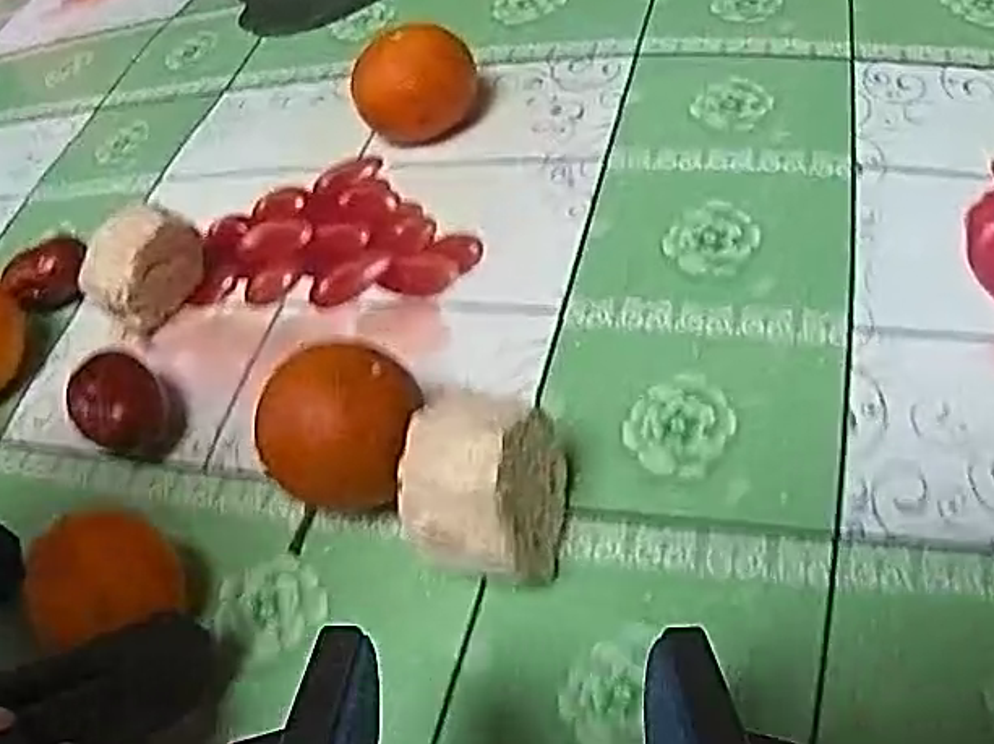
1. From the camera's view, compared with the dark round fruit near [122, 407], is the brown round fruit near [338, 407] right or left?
right
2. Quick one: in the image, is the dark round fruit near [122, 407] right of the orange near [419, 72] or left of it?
left
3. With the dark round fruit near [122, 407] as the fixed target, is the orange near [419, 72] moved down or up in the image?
down
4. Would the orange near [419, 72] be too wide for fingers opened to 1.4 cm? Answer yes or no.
yes
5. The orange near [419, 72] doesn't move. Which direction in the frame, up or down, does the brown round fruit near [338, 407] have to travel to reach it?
up
